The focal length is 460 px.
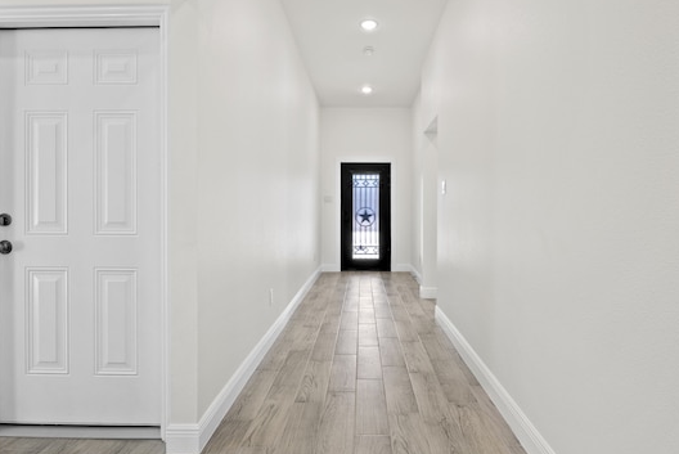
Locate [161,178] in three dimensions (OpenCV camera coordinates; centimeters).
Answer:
(-80, -22, 213)

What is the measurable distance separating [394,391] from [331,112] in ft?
19.7

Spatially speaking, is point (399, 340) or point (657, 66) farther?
point (399, 340)

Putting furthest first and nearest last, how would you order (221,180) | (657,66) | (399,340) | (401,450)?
(399,340), (221,180), (401,450), (657,66)

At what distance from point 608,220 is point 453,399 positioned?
63.7 inches

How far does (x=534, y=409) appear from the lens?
1.90 metres

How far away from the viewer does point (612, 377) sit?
50.3 inches

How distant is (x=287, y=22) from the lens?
4392 millimetres

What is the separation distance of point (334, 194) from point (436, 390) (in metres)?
5.49

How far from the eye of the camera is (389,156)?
7.88 meters

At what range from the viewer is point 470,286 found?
3062mm

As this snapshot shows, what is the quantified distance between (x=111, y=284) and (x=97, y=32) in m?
1.20

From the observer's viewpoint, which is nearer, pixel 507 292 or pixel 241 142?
pixel 507 292

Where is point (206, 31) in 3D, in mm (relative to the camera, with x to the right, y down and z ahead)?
(-603, -891, 2118)

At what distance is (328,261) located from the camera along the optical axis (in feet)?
26.3

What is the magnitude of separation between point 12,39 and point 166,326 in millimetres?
1563

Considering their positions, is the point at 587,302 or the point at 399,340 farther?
the point at 399,340

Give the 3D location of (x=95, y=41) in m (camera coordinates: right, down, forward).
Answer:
(-1.15, -0.88, 2.24)

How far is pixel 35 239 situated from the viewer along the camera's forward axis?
229cm

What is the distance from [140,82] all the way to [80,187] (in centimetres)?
58

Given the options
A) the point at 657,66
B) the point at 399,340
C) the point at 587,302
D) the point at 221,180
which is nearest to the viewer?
the point at 657,66

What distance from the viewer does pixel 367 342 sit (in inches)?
146

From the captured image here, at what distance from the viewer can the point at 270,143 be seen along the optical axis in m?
3.61
